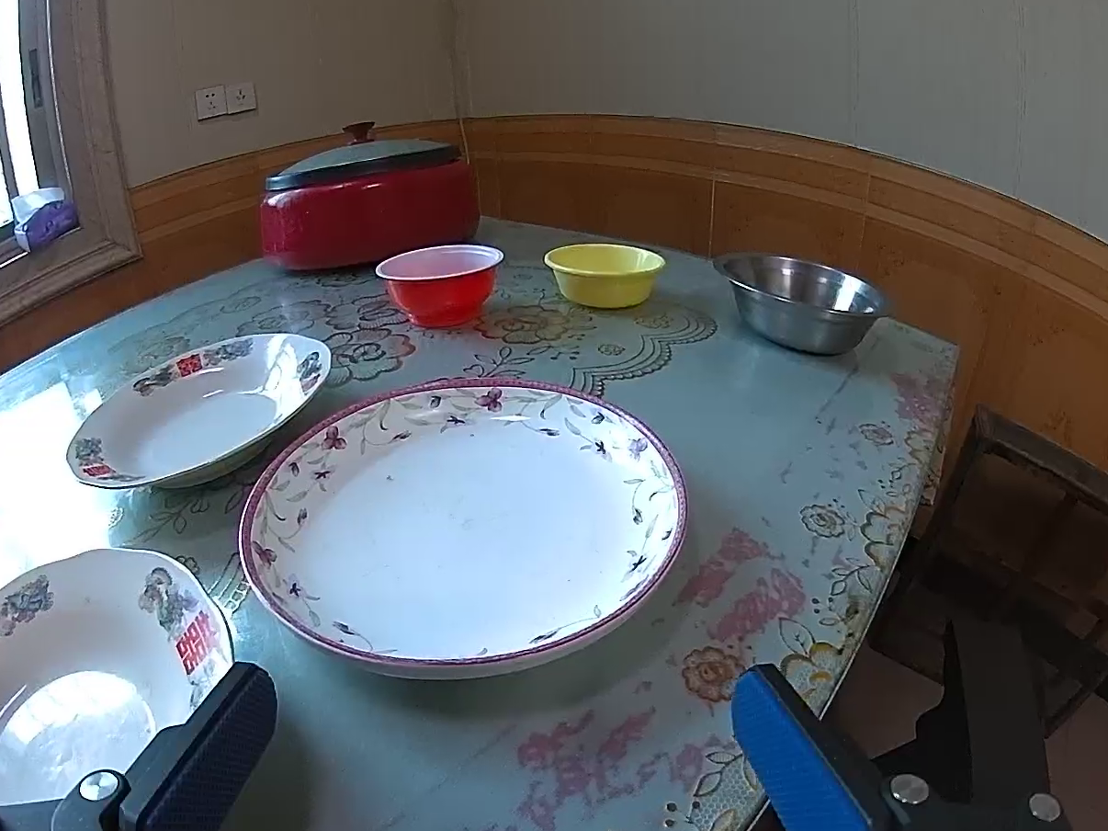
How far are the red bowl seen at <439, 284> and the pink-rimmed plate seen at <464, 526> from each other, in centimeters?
27 centimeters.
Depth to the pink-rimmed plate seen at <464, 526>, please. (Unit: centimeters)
28 centimeters.
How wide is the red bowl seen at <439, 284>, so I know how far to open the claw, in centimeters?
10 centimeters.
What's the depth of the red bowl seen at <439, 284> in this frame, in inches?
18 inches.
